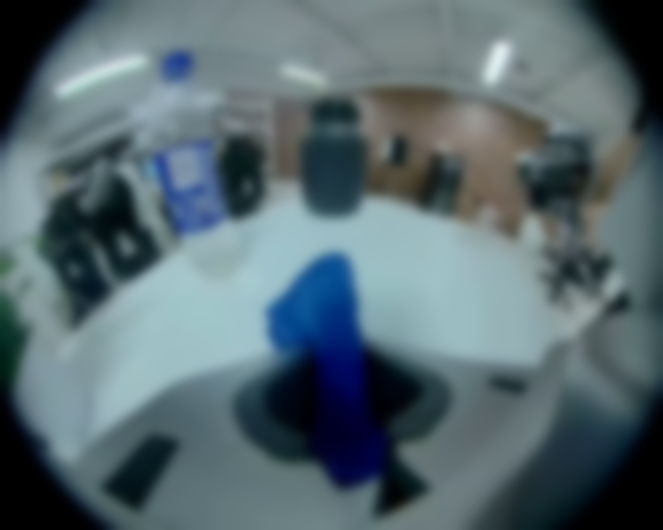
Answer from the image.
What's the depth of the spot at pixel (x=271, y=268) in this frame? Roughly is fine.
0.18 m.
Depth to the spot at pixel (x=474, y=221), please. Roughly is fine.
2.40 m.
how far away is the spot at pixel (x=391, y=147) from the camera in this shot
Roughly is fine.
2.18 m.
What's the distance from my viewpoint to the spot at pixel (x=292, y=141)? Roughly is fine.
3.79 m.
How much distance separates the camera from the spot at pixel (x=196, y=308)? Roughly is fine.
0.13 m.
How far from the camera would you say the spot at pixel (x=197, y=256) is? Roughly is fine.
0.14 m.
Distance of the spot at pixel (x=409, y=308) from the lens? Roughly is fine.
0.14 m.
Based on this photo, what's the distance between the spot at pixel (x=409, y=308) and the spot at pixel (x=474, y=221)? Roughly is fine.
3.59 m.
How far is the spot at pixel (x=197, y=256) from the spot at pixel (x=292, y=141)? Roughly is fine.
5.17 m.
